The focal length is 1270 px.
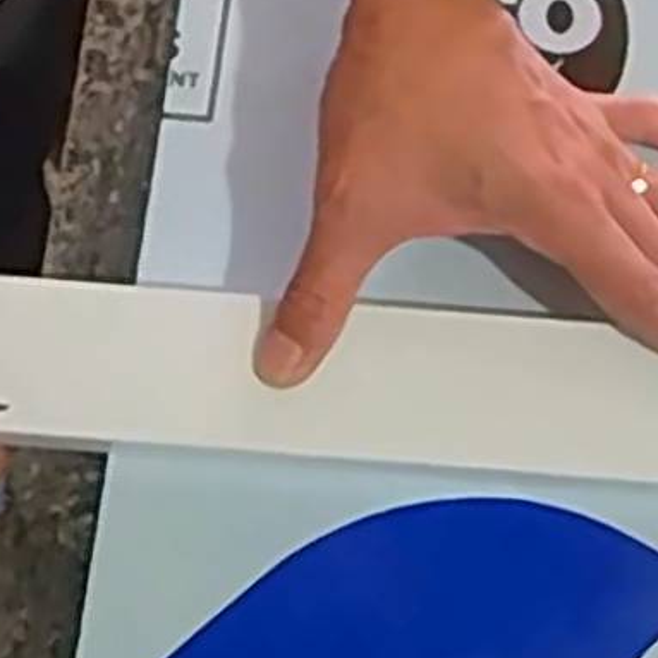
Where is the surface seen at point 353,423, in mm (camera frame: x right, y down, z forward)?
(8, 30, 410)

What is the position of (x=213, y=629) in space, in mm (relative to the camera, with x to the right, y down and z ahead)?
(-36, 97, 420)

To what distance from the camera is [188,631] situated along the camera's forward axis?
1.380ft

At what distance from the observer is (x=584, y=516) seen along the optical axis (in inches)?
16.46

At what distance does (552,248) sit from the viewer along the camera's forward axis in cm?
39.6

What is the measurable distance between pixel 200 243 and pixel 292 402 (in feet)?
0.25

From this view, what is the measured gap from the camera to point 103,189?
0.47 metres

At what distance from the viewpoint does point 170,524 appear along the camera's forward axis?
43.1cm

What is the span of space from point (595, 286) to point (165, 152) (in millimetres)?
166

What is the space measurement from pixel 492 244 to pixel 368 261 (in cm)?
6.7

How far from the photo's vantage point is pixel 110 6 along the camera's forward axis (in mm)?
486

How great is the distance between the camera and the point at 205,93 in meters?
0.47

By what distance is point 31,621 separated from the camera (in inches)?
16.77

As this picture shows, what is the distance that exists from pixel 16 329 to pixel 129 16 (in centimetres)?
13.3

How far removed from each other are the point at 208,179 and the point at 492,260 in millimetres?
106

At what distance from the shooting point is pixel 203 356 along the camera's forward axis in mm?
419

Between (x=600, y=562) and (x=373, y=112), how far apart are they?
164mm

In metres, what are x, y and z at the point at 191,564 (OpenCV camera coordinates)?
(-0.044, 0.077, 0.427)
